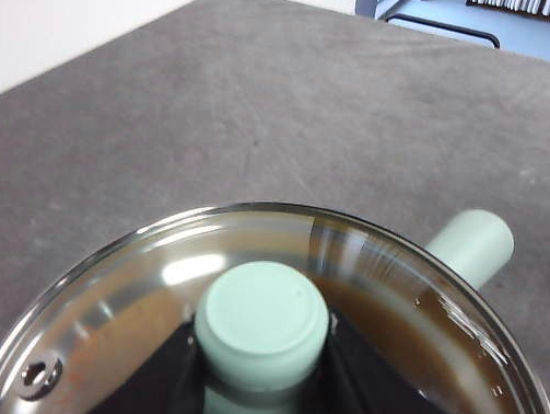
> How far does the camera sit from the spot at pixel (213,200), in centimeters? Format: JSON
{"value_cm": 44}
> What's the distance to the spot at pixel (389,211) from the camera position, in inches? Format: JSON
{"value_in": 17}
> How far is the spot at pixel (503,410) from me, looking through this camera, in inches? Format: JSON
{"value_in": 5}
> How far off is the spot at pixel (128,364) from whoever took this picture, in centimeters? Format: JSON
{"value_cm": 15}
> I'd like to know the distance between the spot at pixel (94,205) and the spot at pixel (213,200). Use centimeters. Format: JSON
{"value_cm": 10}
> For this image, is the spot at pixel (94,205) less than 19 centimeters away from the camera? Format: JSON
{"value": false}
